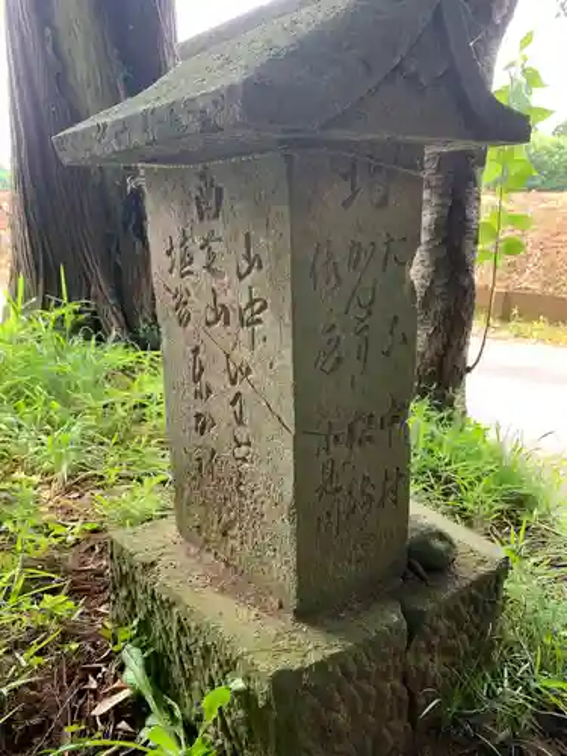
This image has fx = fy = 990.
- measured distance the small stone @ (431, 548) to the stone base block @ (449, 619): 0.1 m.
